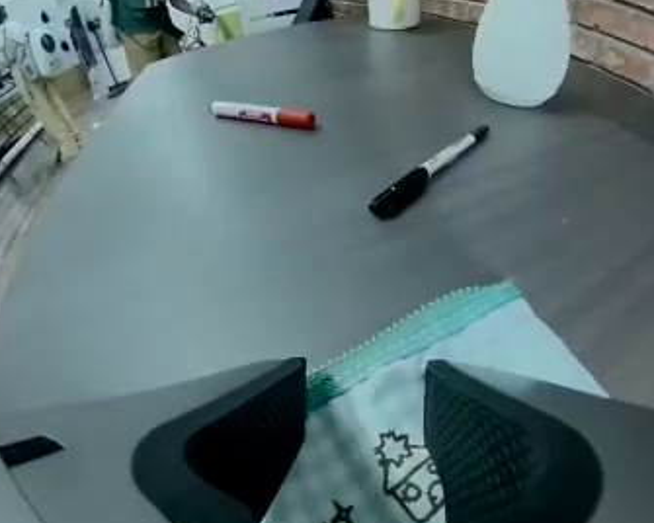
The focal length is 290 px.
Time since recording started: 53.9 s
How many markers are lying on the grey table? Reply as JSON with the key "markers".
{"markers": 2}
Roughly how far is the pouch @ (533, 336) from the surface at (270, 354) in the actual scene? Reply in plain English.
Best guess: 118 mm.
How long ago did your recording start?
My recording started 53.9 seconds ago.
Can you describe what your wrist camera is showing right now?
My two dark gripper fingers are at the bottom of the view, by a white pouch with a teal zipper edge and black drawings on it. Beyond it, a grey tabletop holds some markers and a pale, rounded object, with bricks behind the table. Off to the left in the background is more of the room, with someone in tan trousers.
